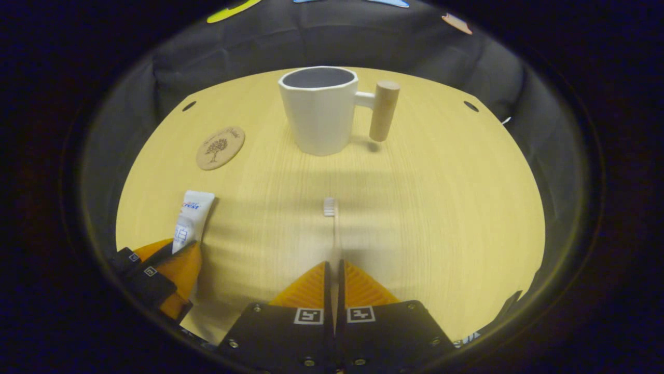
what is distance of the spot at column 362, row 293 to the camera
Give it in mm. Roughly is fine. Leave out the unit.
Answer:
95
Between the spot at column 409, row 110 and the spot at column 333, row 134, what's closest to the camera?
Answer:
spot at column 333, row 134
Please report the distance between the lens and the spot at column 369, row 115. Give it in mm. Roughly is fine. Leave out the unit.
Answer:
244
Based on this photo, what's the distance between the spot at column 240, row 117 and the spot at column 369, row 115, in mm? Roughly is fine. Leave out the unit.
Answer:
238
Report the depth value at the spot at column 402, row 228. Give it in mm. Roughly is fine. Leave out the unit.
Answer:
172
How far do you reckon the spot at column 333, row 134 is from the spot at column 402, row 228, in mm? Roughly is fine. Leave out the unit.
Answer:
141
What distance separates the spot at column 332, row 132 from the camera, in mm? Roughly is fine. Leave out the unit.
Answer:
177
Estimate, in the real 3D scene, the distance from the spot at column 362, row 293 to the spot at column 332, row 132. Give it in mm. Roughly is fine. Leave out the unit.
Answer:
177
